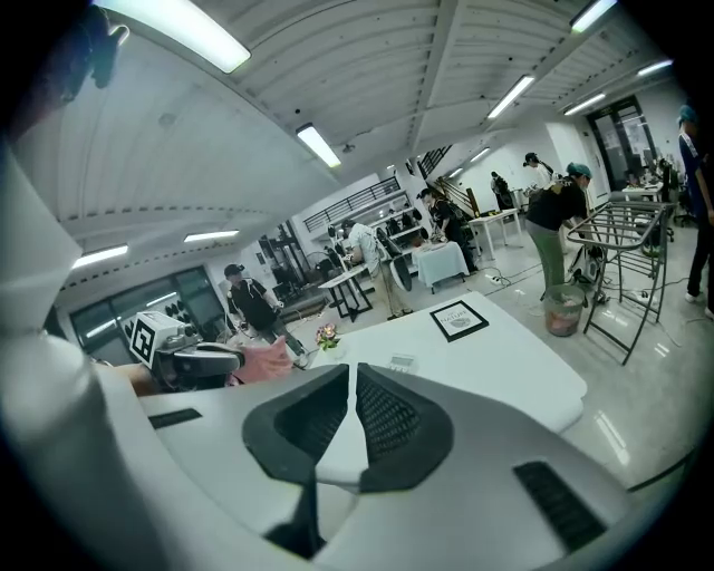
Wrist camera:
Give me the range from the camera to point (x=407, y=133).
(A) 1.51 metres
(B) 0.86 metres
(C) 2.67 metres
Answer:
(C)
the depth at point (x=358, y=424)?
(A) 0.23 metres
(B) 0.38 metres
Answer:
(B)
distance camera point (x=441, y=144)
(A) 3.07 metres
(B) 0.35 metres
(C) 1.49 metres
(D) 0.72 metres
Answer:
(A)
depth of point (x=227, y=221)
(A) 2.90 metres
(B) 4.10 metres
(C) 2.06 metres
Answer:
(A)
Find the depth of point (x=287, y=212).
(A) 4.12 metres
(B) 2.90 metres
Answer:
(A)
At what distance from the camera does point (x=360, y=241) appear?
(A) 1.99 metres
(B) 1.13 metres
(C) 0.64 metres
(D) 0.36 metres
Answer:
(A)
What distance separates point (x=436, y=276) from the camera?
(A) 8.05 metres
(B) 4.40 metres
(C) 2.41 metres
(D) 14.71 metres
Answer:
(C)
